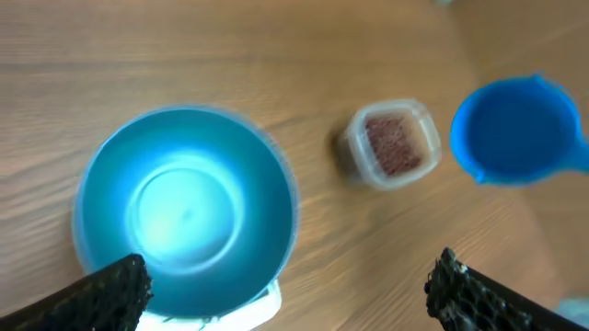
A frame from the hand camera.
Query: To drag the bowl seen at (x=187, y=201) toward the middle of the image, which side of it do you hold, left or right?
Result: right
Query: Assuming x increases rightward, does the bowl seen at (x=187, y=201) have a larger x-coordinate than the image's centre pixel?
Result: no
